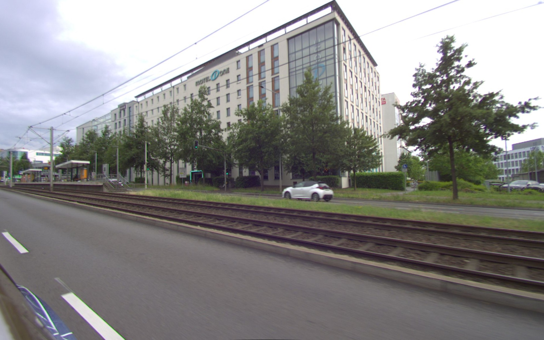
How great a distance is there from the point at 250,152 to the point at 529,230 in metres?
27.7

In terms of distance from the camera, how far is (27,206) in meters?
14.9

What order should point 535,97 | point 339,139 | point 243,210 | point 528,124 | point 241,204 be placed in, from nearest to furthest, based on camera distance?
point 243,210, point 241,204, point 535,97, point 528,124, point 339,139

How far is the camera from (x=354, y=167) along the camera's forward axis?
3330 centimetres

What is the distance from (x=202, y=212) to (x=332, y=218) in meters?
5.89

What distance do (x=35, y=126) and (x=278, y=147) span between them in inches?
1036

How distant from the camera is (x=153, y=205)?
625 inches

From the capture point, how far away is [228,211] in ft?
42.7

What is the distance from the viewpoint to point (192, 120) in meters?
41.6

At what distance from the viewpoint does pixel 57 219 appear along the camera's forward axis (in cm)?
986

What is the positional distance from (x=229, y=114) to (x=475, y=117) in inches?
1597

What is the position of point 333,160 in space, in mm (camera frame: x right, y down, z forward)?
(7670, -997, 33081)

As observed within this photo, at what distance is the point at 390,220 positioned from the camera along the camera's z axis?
32.0 feet

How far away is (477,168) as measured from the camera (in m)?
37.5

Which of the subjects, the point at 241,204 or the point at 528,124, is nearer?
the point at 241,204

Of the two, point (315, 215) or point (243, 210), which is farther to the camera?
point (243, 210)

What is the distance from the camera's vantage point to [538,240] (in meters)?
7.09

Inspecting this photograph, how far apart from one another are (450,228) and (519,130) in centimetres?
1401

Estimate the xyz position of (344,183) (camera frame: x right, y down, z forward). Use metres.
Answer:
(10.60, 1.88, 38.96)

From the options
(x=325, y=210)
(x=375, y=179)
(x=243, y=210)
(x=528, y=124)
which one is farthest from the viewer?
(x=375, y=179)

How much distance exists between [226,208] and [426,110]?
17.4m

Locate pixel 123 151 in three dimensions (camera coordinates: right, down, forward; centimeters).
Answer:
(-2831, -338, 5538)
